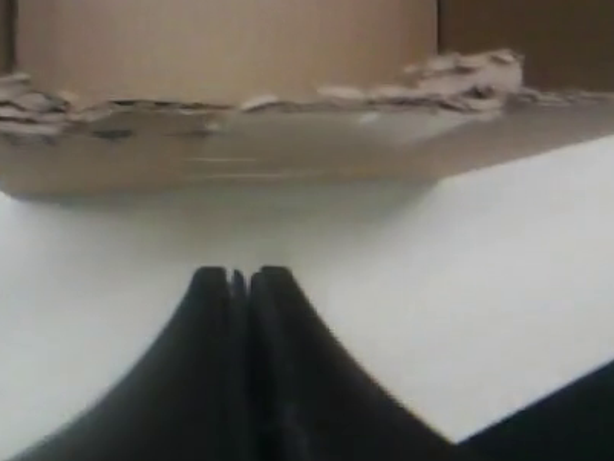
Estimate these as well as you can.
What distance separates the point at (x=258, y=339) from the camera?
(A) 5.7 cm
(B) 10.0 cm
(B) 10.0 cm
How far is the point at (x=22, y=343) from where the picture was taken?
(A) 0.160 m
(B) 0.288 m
(B) 0.288 m
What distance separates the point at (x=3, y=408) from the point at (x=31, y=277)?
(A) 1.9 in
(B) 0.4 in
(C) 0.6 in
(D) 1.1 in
(A) 1.9 in
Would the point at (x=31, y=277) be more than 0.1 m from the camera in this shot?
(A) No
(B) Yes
(B) Yes
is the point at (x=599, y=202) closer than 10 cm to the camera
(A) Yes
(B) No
(B) No
